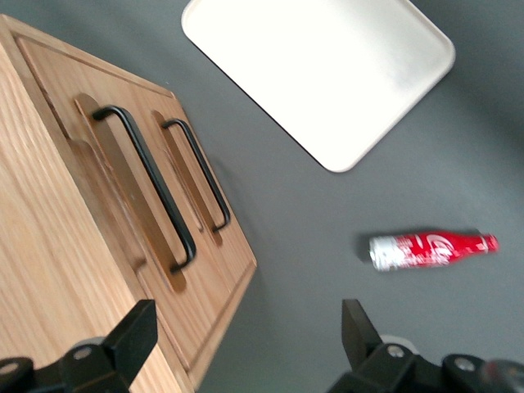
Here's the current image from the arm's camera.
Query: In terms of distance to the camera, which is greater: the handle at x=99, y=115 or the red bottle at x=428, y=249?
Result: the red bottle
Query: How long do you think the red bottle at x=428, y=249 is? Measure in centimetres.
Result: approx. 19.4 centimeters
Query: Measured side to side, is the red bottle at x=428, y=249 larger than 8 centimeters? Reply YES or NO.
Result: NO
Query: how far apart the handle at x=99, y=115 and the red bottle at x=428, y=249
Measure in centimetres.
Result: approx. 48.1 centimeters
